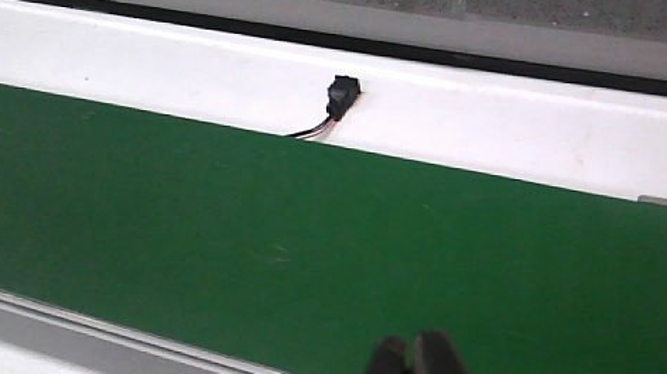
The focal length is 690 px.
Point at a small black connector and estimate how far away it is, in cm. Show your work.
Pixel: (344, 92)
Opposite edges: (328, 115), (352, 78)
Size in the image = sqrt((352 - 328)**2 + (115 - 78)**2) = 44 px
Real size ~ 3.7 cm
Depth = focal length * real size / size in the image = 690 * 3.7 / 44 = 58.0 cm
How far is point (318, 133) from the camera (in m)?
0.534
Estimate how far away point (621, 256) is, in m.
0.353
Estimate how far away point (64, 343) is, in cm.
43.4
